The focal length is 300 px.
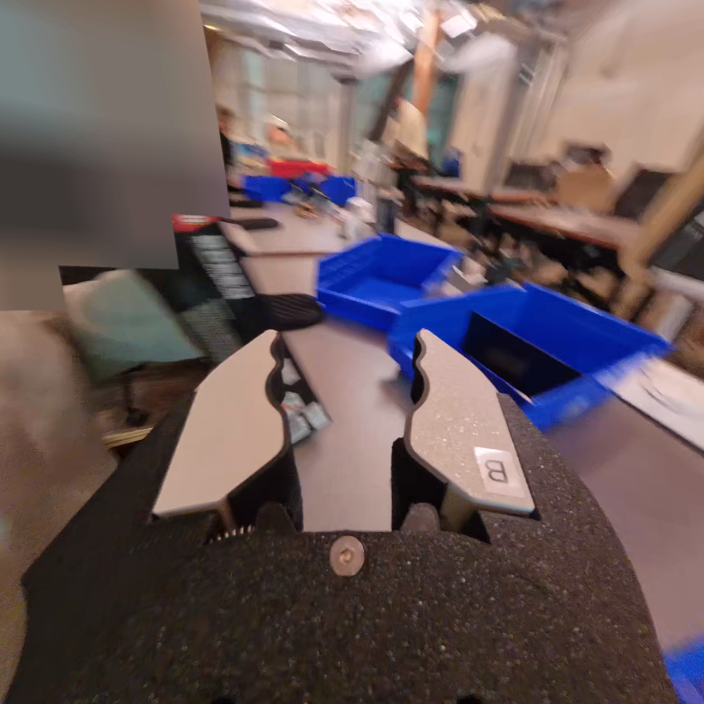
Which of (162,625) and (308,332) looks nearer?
(162,625)

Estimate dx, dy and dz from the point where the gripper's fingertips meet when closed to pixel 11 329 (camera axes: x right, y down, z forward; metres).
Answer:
(-0.311, -0.012, 0.127)

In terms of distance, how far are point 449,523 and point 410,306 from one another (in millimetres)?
367

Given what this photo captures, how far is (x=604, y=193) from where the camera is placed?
5.365ft

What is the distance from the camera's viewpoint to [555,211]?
221.2 centimetres

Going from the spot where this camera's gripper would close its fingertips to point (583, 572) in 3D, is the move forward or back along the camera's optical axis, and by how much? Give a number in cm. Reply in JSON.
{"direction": "back", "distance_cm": 9.3}

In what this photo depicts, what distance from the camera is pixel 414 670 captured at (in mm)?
39

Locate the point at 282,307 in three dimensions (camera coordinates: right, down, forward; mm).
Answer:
(-132, -86, 562)

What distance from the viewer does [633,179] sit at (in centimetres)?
213.5

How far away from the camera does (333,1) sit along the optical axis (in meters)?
4.677

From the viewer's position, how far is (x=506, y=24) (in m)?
3.928

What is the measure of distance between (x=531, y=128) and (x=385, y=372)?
21.392 feet

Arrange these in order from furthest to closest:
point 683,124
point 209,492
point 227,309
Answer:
1. point 683,124
2. point 227,309
3. point 209,492

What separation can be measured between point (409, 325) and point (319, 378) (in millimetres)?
153

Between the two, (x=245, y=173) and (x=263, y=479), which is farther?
(x=245, y=173)

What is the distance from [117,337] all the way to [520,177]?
3687 mm

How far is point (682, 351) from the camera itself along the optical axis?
6.272 feet

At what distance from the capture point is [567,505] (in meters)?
0.062

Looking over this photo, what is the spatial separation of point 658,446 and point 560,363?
0.157 m

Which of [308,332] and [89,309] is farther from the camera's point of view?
[308,332]

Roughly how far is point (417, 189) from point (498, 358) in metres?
3.427

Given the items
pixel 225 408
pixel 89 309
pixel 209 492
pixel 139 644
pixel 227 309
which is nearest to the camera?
pixel 139 644

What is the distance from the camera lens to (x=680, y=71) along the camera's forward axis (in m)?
3.303

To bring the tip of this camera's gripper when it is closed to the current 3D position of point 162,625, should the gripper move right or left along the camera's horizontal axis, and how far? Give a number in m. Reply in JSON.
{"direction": "left", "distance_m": 0.025}

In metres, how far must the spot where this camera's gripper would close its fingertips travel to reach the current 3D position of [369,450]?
0.226

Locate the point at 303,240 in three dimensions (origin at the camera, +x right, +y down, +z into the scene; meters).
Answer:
(-0.163, -0.374, 0.989)

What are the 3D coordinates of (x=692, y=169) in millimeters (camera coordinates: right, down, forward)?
(465, -249, 403)
